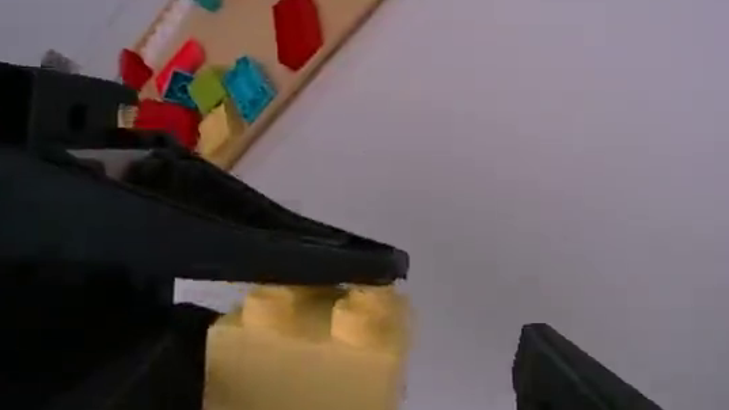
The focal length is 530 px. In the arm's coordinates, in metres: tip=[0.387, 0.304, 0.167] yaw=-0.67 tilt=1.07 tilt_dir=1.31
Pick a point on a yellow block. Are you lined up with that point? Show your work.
Yellow block: pixel (302, 391)
Where the gripper would land, going straight down: (350, 356)
Error right in the picture ≈ -0.003 m
Error up in the picture ≈ -0.006 m
Picture right, in the arm's axes = (cos(yaw), sin(yaw)) = (cos(-0.67), sin(-0.67)) = (0.784, -0.621)
Picture up, in the arm's axes = (-sin(yaw), cos(yaw)) = (0.621, 0.784)
Move = error right × picture right + error up × picture up = -0.003 × (0.784, -0.621) + (-0.006) × (0.621, 0.784) = (-0.006, -0.003) m
New position = tip + move = (0.387, 0.304) + (-0.006, -0.003) = (0.381, 0.301) m
Distance to move = √((-0.006)² + (-0.003)²) = 0.007 m
Lined up (within 0.02 m)? 0.007 < 0.02, so yes
